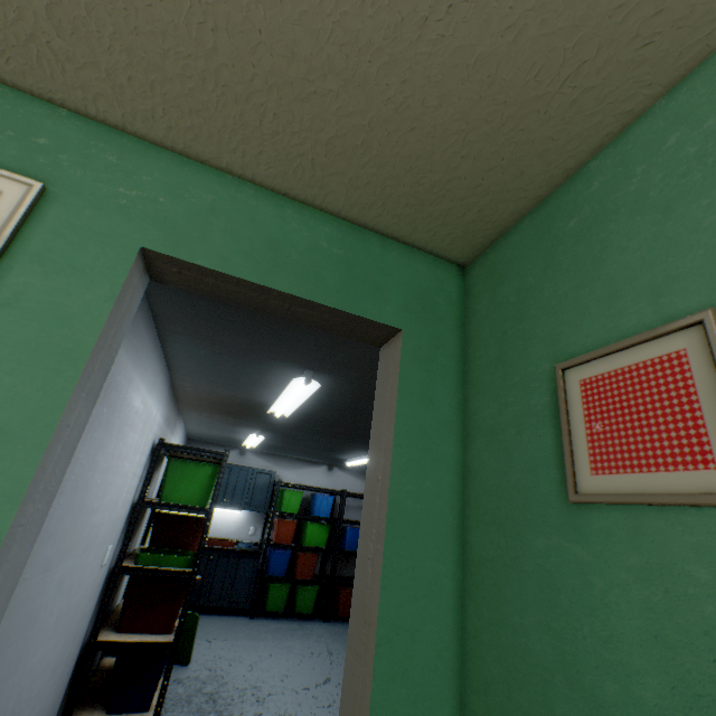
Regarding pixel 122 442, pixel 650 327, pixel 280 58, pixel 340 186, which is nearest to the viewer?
pixel 650 327

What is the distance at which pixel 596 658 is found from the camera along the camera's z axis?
28.3 inches

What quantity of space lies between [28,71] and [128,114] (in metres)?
0.26

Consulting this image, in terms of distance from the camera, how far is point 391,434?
3.98 ft

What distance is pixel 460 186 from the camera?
1.22 metres

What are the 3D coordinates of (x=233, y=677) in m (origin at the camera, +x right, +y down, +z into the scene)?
(-1.23, 3.14, 3.52)

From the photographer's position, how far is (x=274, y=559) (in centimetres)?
575

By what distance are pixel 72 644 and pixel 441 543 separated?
2.64m

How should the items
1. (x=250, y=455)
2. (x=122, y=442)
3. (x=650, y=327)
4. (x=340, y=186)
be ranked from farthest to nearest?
(x=250, y=455)
(x=122, y=442)
(x=340, y=186)
(x=650, y=327)

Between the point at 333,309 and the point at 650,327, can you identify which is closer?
the point at 650,327

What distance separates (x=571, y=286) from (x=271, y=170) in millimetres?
1046

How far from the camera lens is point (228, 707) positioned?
3.01 m

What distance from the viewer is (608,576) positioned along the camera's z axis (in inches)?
29.0

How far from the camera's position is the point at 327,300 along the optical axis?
4.18 ft

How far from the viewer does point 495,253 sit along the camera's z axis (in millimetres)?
1410

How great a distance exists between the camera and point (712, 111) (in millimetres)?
786

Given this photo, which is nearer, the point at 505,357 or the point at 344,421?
the point at 505,357

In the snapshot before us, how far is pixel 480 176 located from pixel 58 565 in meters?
2.37

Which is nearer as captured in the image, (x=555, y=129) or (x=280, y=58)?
(x=280, y=58)

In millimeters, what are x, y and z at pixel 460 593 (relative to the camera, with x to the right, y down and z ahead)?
(316, 727, 1104)

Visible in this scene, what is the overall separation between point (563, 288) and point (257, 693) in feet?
14.0

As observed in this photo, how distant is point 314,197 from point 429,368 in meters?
0.77

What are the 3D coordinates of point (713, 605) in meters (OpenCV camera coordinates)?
(0.58, 0.40, 0.58)
